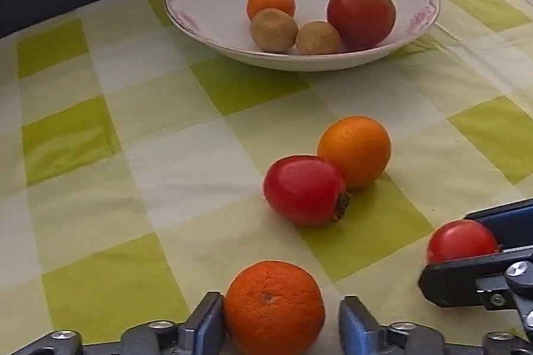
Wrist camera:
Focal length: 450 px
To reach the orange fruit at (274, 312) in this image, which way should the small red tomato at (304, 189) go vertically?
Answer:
Down
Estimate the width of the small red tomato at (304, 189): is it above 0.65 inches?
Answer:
Yep
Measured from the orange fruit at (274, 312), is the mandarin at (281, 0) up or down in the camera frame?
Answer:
Up
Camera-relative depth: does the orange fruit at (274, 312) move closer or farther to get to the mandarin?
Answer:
Farther
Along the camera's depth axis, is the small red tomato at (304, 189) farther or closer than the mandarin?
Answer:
Closer
